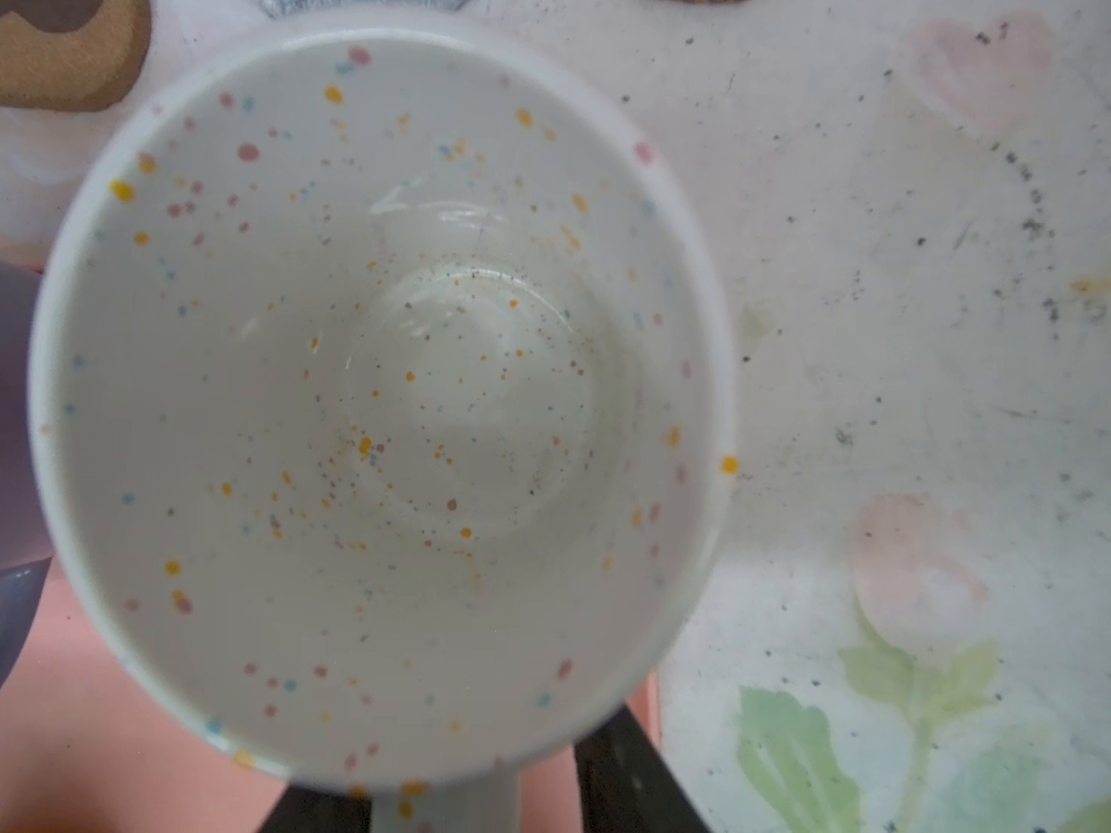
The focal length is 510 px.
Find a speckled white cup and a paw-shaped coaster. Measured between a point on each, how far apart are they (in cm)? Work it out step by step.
Speckled white cup: at (386, 377), depth ~ 14.1 cm
Paw-shaped coaster: at (28, 14), depth ~ 16.7 cm
Gap across the image ~ 16.6 cm
Depth gap = 16.7 - 14.1 = 2.6 cm
Distance = sqrt(gap across the image**2 + depth gap**2) = sqrt(16.6**2 + 2.6**2) = 16.8 cm
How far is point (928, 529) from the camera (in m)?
0.140
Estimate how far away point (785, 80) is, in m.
0.143
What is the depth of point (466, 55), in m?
0.057
